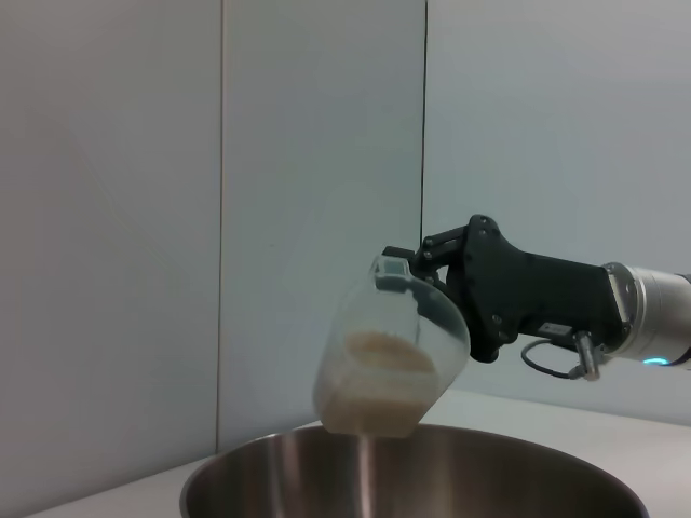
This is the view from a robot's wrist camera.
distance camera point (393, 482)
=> It's roughly 40.9 centimeters from the lens.
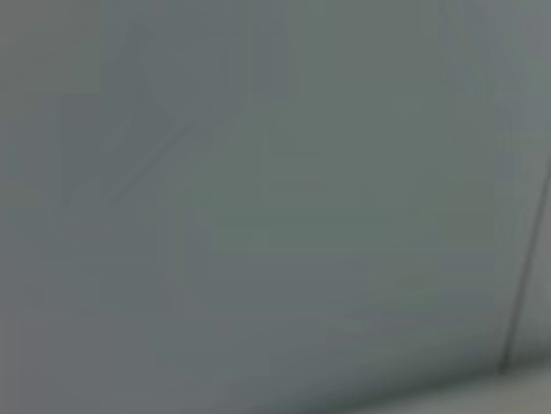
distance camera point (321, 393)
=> It's roughly 51.7 centimeters from the lens.
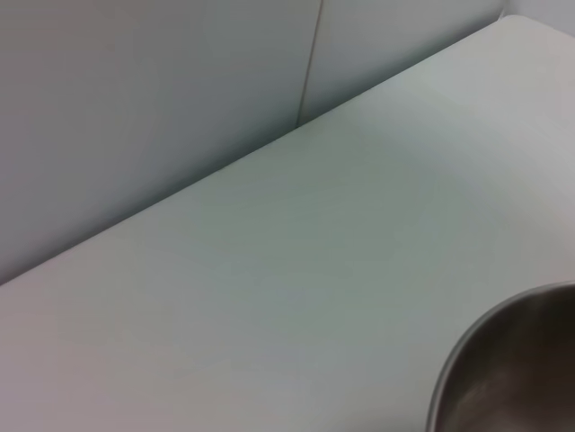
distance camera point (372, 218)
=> It's roughly 38.3 centimeters from the lens.
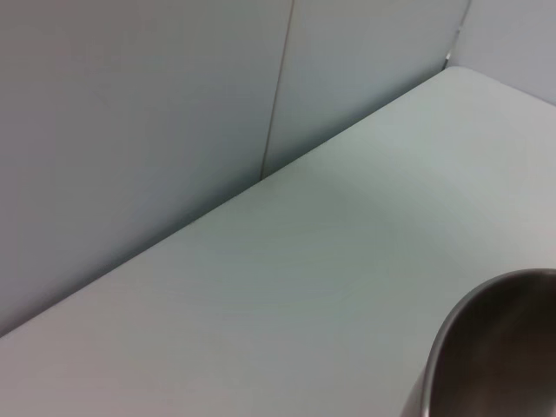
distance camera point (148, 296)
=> It's roughly 36.7 centimeters from the lens.
